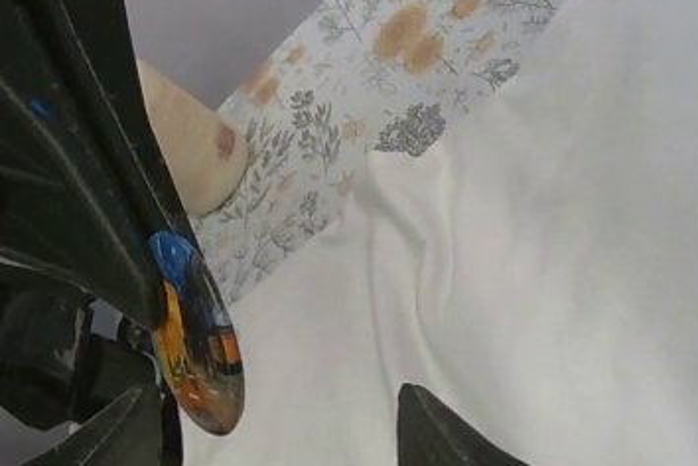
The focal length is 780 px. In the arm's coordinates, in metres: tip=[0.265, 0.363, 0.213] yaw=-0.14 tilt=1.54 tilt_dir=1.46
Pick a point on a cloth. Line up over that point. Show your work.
Cloth: pixel (645, 269)
Where the gripper would land: (277, 402)
Offset right in the picture ≈ 0.027 m
Offset up in the picture ≈ 0.130 m
Picture right, in the arm's axes = (cos(yaw), sin(yaw)) = (cos(-0.14), sin(-0.14)) = (0.990, -0.140)
Picture up, in the arm's axes = (-sin(yaw), cos(yaw)) = (0.140, 0.990)
Move = offset right × picture right + offset up × picture up = 0.027 × (0.990, -0.140) + 0.130 × (0.140, 0.990) = (0.045, 0.125) m
Goal = tip + move = (0.265, 0.363) + (0.045, 0.125) = (0.310, 0.488) m
Distance to move = √(0.045² + 0.125²) = 0.133 m
Lined up to begin with (within 0.02 m)? 0.133 ≥ 0.02, so no
